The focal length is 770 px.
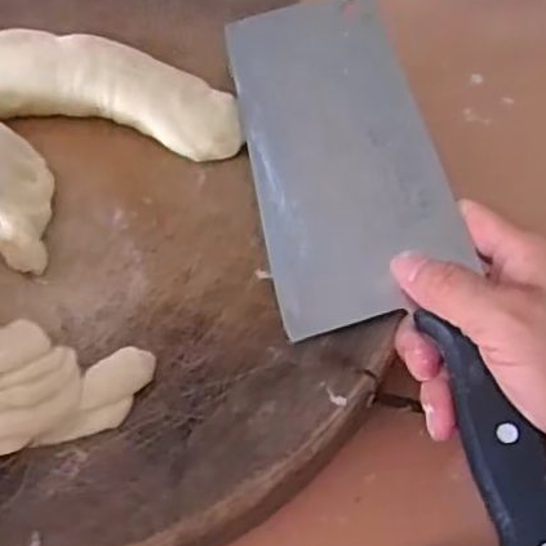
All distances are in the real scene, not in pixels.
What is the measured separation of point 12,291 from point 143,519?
0.362 ft

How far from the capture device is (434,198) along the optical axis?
32.4cm

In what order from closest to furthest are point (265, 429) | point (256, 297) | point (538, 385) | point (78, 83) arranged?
point (538, 385)
point (265, 429)
point (256, 297)
point (78, 83)

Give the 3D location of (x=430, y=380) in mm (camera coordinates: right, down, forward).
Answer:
(60, 41, 293)

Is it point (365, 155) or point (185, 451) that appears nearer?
point (185, 451)

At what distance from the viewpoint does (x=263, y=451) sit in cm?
28.2

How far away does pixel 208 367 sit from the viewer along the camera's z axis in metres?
0.301

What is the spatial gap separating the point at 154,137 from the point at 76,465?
157 mm

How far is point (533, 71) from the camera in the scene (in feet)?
2.096

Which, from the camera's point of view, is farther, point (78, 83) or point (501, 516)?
point (78, 83)

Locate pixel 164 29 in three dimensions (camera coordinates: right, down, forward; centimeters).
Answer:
(-5.7, -12.8, 40.8)

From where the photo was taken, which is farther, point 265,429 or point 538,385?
point 265,429

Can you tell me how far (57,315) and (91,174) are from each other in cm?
7.4

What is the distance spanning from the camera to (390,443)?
32.0 cm

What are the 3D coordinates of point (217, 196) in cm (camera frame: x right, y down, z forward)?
(-2.5, -3.4, 34.9)

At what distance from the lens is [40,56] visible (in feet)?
1.189

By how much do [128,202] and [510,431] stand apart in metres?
0.188

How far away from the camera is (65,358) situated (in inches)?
11.49

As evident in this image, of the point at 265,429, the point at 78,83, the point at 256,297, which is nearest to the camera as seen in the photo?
the point at 265,429

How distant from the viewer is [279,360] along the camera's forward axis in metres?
0.303

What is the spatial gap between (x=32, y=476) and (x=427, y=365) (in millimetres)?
150

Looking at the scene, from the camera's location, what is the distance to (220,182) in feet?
1.162

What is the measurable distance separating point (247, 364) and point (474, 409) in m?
0.087
